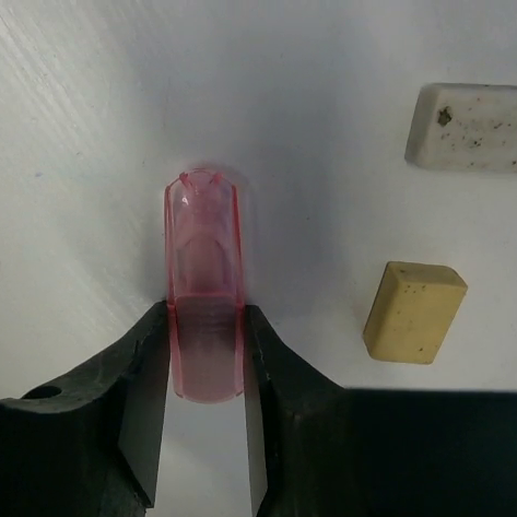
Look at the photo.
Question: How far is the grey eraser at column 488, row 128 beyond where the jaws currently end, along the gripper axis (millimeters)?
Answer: Looks like 12 millimeters.

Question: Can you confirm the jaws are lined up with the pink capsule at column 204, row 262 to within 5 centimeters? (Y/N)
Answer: Y

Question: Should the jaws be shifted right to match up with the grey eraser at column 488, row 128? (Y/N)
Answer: Y

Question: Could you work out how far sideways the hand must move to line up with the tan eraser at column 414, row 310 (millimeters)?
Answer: Estimate: 66 millimeters to the right.

